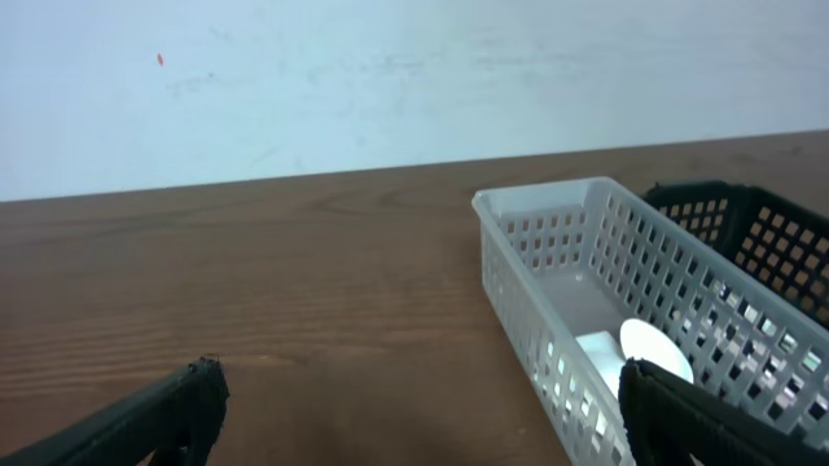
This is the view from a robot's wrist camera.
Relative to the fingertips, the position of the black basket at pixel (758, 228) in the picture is higher.
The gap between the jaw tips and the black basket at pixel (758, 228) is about 0.400 metres.
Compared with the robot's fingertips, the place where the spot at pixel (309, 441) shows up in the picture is lower.
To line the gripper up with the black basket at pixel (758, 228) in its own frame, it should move 0.296 metres to the right and 0.083 metres down.
